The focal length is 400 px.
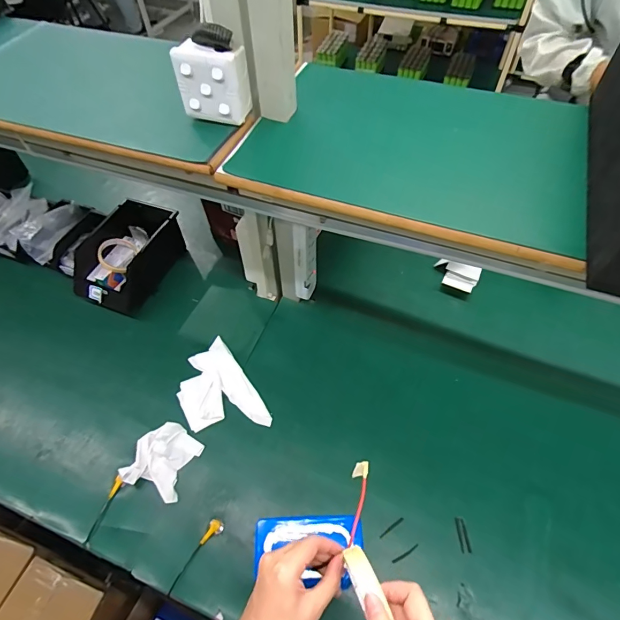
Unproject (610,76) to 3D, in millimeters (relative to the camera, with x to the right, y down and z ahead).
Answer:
(392, -305, 526)

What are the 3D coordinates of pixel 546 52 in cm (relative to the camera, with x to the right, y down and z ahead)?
(56.2, -61.2, 95.9)

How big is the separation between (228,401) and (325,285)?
1.158 ft

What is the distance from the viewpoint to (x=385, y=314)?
0.942 meters

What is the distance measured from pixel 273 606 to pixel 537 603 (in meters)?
0.482

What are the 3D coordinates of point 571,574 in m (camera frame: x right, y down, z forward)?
(0.418, 0.424, 0.646)

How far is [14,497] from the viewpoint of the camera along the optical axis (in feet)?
2.402

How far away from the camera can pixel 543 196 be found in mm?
479

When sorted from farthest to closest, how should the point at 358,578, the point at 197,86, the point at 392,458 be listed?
the point at 392,458
the point at 197,86
the point at 358,578

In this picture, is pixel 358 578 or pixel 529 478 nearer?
pixel 358 578

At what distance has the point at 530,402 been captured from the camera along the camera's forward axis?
0.783 meters

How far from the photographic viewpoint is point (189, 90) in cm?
53.5

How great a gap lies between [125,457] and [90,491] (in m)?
0.078

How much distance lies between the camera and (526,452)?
73.6cm

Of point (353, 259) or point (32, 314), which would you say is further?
point (32, 314)

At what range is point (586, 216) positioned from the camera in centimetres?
45.4

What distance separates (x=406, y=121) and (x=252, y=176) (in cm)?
22.9

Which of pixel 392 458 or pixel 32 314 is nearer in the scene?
pixel 392 458

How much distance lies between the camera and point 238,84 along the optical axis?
0.519 m

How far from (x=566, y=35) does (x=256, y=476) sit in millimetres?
1198

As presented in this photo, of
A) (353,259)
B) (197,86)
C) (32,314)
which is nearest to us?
(197,86)

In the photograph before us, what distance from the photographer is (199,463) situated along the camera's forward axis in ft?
2.438

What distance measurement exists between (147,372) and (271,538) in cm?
46.9
